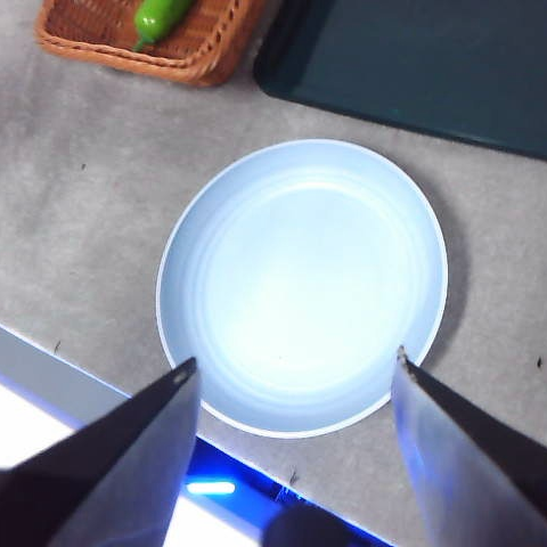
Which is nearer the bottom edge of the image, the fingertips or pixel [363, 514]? pixel [363, 514]
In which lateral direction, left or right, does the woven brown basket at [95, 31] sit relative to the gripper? left
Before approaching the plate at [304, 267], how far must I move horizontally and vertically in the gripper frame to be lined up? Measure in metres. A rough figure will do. right 0.01 metres, down 0.05 metres
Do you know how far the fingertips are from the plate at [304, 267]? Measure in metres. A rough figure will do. 0.22 metres
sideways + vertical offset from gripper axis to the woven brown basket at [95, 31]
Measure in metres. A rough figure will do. left 0.18 metres, up 0.11 metres
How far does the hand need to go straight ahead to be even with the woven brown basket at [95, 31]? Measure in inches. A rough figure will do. 15 inches
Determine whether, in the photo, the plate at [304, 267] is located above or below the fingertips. above
